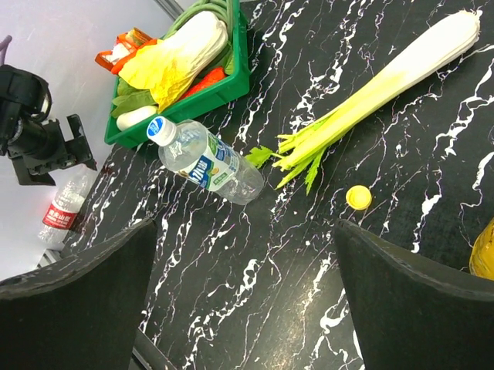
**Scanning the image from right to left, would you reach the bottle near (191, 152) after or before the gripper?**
after

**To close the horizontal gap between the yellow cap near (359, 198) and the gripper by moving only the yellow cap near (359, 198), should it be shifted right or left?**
left

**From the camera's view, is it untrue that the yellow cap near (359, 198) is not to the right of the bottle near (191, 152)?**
yes

